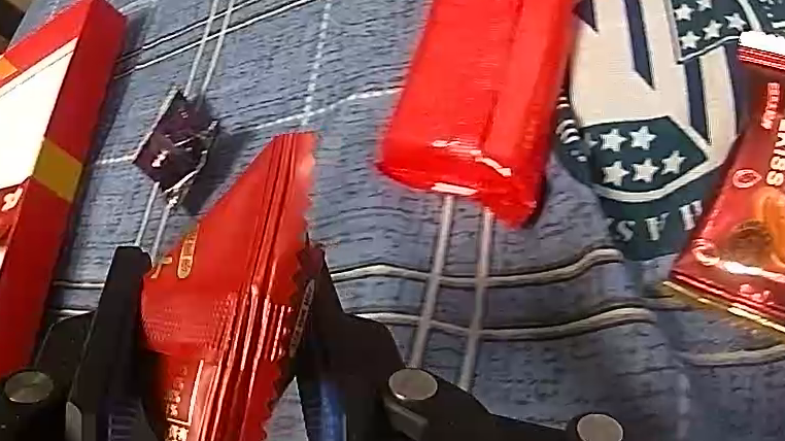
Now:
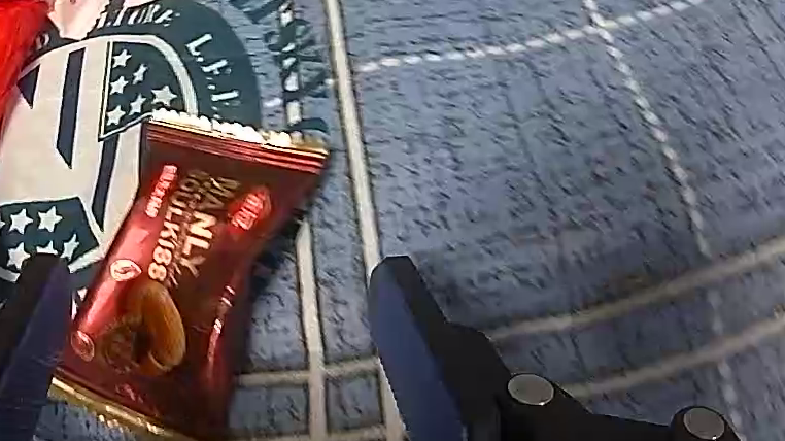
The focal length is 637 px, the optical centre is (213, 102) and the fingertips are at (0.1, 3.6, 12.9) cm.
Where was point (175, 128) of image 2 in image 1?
[764, 50]
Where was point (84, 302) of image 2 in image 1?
[703, 211]
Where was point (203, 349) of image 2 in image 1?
out of view
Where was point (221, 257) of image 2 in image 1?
out of view
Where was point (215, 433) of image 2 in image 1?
out of view
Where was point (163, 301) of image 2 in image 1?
[782, 205]
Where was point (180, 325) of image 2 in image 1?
out of view
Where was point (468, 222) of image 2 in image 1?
out of view
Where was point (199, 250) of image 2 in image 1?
out of view
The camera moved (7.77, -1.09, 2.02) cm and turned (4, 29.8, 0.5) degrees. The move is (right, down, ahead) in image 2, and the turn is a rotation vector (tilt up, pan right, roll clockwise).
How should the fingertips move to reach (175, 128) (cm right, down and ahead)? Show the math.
In image 1: (764, 50)
Lens distortion: too large to triangulate
Estimated depth ≈ 16.2 cm
Right of the camera = (x - centre x) · depth / focal length = (175 - 213) · 16.2 / 637 = -1.0 cm
Down from the camera = (y - centre y) · depth / focal length = (128 - 102) · 16.2 / 637 = 0.7 cm
From the fingertips = (right, down, depth) - fingertips = (-1.0, 0.7, 16.2) - (0.1, 3.6, 12.9) = (-1.1, -2.9, 3.3) cm
Between the fingers? no
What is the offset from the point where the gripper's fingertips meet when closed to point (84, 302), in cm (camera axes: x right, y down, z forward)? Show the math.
In image 1: (703, 211)
Lens distortion: too large to triangulate
Estimated depth ≈ 14.3 cm
Right of the camera ≈ -3.0 cm
Down from the camera ≈ 4.7 cm
From the fingertips = (right, down, depth) - fingertips = (-3.0, 4.7, 14.3) - (0.1, 3.6, 12.9) = (-3.1, 1.1, 1.4) cm
Between the fingers? maybe
